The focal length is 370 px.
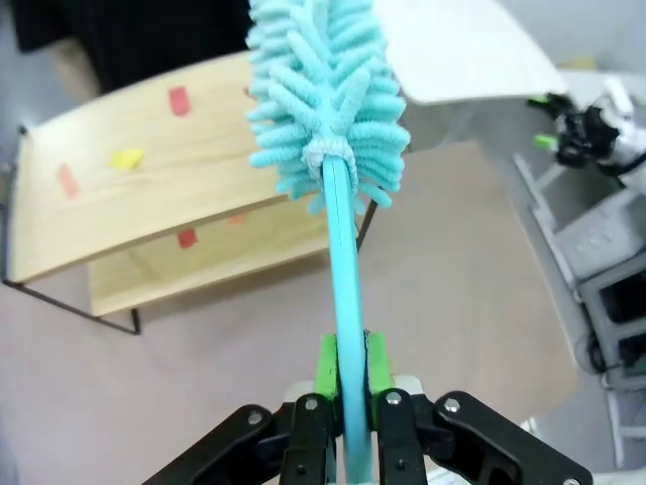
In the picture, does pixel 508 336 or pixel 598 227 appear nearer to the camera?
pixel 508 336

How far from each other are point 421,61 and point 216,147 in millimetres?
773

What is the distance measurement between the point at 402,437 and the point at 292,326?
0.541 metres

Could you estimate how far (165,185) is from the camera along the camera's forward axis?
1.013 feet

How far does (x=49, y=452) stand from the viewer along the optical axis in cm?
47.6

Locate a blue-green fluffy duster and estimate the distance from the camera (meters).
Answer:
(329, 91), 0.131 meters

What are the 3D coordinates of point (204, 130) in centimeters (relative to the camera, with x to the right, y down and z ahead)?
(-11.9, -11.5, 33.3)

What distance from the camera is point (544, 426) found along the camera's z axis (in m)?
1.499

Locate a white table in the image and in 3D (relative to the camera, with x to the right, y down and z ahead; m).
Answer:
(454,50), at (0.374, -0.578, 0.913)

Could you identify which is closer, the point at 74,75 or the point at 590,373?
the point at 74,75

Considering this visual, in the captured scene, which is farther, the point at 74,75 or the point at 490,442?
the point at 74,75

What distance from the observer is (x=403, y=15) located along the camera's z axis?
0.942 meters

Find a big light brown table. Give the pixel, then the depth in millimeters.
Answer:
[454, 282], 667 millimeters

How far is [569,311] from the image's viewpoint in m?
1.739

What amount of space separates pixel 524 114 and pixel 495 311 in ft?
6.552

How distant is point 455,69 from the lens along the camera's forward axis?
882 mm

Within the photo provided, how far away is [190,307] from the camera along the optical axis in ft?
1.995

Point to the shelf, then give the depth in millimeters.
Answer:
(152, 202), 302 millimeters

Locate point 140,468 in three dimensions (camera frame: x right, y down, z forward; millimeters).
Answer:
(-323, 382, 499)

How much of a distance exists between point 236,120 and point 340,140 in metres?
0.246

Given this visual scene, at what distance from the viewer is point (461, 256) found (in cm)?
68.6
